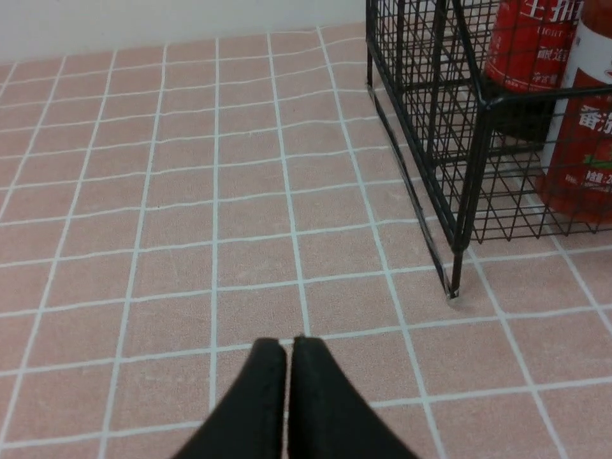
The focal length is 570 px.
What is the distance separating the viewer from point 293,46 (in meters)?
0.537

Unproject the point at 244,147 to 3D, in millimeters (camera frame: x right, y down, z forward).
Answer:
(-45, -60, 421)

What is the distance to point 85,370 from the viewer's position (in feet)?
0.913

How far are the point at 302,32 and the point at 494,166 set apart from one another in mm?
263

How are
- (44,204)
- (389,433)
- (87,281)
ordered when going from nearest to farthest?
(389,433), (87,281), (44,204)

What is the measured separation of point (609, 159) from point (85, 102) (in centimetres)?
39.1

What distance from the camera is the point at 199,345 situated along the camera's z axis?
28.7 centimetres

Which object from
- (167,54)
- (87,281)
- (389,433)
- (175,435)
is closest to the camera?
(389,433)

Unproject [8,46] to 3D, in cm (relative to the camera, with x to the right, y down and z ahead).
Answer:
(-28.1, -17.4, 53.6)

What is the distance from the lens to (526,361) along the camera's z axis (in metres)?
0.274

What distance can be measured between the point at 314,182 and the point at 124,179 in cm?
13.3

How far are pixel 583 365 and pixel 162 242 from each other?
0.766ft

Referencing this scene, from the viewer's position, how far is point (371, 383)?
0.878ft

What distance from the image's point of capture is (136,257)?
1.107 ft

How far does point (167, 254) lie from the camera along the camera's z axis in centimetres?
33.9

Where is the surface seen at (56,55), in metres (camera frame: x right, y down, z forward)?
(-0.241, -0.168, 0.549)

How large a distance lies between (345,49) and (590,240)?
11.30 inches

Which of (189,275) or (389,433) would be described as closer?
(389,433)

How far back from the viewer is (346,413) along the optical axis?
3.35 inches

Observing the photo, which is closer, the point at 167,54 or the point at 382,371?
the point at 382,371

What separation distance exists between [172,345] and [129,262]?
7.1 cm

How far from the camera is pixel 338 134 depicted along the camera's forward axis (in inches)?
16.84

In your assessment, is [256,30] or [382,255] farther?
[256,30]
